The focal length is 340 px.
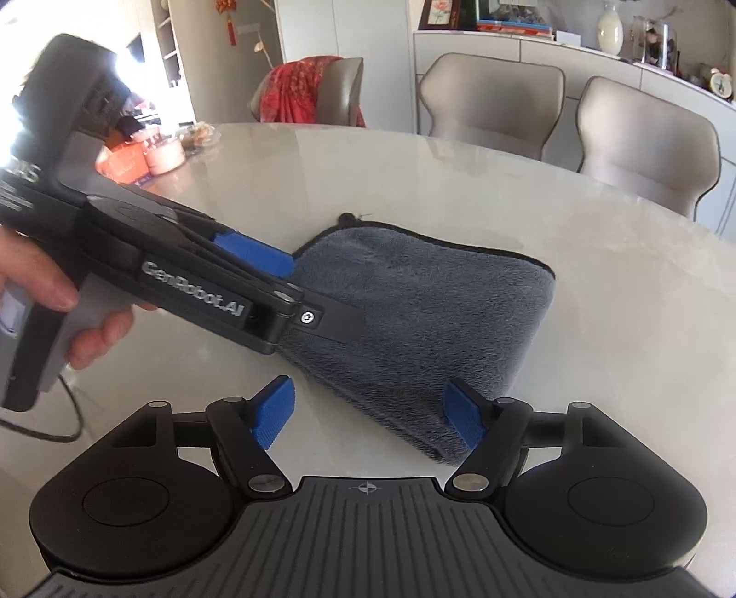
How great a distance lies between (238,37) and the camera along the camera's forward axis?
214.5 cm

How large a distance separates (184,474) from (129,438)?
2.7 centimetres

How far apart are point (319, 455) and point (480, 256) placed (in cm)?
18.0

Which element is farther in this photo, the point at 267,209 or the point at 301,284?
the point at 267,209

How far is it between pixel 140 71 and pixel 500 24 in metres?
3.808

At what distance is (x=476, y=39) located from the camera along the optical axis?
0.873 m

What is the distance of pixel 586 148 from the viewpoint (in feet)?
2.438

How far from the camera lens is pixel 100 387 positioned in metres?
0.231

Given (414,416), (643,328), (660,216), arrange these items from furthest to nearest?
(660,216), (643,328), (414,416)

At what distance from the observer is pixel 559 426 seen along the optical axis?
0.267ft

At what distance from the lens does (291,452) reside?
0.613 feet

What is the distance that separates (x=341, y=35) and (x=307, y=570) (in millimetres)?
1633

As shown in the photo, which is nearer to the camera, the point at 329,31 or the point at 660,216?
the point at 660,216

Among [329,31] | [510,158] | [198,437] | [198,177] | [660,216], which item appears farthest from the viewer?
[329,31]

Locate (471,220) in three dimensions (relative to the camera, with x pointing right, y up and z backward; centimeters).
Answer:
(10.2, 9.1, -34.5)

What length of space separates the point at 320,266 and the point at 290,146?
17.04 inches

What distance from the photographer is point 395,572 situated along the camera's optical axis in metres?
0.038

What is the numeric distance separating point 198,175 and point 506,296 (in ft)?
1.904

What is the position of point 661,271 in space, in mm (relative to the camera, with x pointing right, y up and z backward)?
(297, 36, -264)

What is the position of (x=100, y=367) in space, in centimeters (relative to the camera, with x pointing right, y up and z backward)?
(-26.3, -5.9, -24.9)

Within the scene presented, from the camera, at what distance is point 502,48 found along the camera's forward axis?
2.775 ft

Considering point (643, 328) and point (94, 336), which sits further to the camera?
point (643, 328)

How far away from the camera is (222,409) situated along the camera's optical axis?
0.294 ft
